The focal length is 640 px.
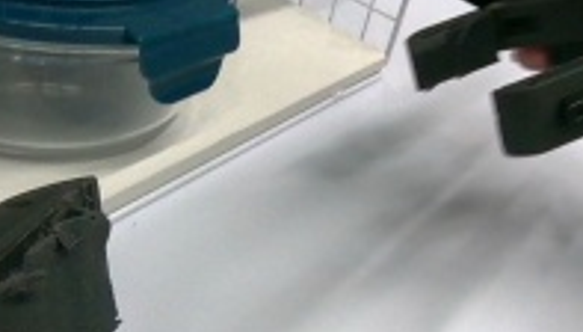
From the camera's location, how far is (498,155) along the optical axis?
37.3 cm

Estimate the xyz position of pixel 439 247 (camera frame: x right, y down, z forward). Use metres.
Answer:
(0.070, 0.038, 0.296)

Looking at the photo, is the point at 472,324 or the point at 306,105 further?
the point at 306,105

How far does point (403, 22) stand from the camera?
49.5cm

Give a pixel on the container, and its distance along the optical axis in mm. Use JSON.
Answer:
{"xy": [10, 13], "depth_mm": 220}

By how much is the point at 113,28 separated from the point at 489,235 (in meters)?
0.197

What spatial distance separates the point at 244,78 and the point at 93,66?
12.3 cm

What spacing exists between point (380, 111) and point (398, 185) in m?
0.070

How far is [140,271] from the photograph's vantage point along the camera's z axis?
0.815ft

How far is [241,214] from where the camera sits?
0.935ft

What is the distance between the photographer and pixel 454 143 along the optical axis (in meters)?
0.373

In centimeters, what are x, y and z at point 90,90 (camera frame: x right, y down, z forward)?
(-7.3, -2.7, 24.4)

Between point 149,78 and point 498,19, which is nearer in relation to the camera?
point 149,78

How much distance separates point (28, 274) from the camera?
0.072 metres

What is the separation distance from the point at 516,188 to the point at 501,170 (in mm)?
16

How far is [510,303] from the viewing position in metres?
0.276

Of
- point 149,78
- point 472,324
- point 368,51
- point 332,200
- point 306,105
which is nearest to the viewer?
point 149,78

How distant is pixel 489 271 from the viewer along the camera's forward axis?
0.289 metres
